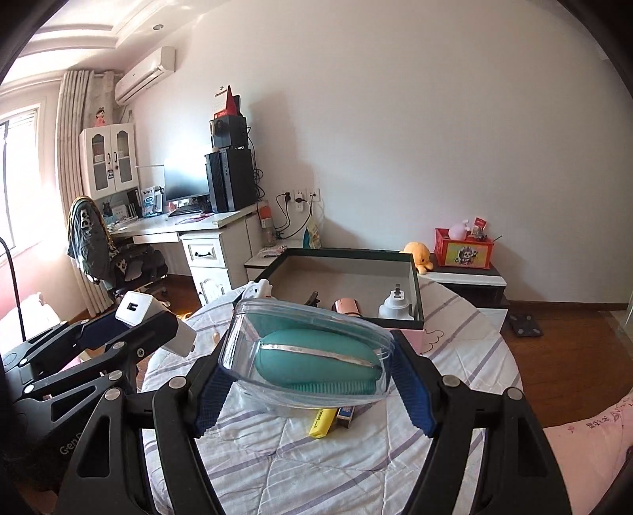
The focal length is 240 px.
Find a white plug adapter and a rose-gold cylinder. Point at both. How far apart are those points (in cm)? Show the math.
White plug adapter: at (396, 307), depth ≈ 32.5 cm
Rose-gold cylinder: at (346, 305), depth ≈ 34.7 cm
Difference across the image ≈ 6.8 cm
Depth difference = 34.7 - 32.5 = 2.2 cm
Total distance = √(difference across the image² + depth difference²) = √(6.8² + 2.2²) = 7.1 cm
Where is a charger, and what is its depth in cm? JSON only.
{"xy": [135, 311], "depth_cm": 11.8}
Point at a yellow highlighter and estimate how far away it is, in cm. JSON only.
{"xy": [323, 422], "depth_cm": 20.9}
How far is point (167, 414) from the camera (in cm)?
5.3
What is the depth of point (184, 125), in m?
1.507
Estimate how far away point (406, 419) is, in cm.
21.2
